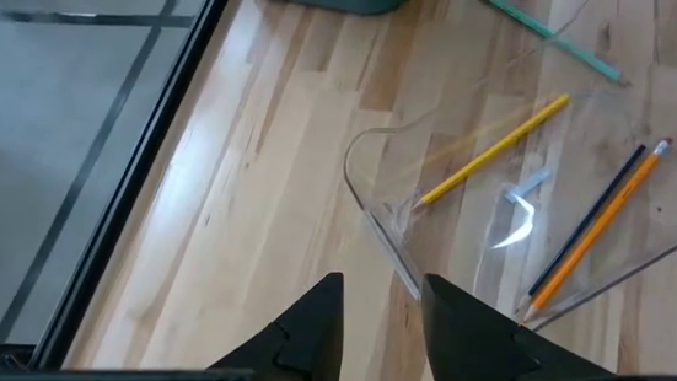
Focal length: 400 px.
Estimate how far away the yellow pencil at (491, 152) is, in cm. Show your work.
Real span ≈ 17.3 cm
Edges: (417, 207), (569, 96)
Span in pixels = √((569 − 417)² + (207 − 96)²) = 188 px
Depth = focal length × real span / span in pixels = 400 × 17.3 / 188 = 36.8 cm
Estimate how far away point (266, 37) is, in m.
0.499
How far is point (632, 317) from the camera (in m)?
0.294
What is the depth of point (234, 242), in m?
0.410
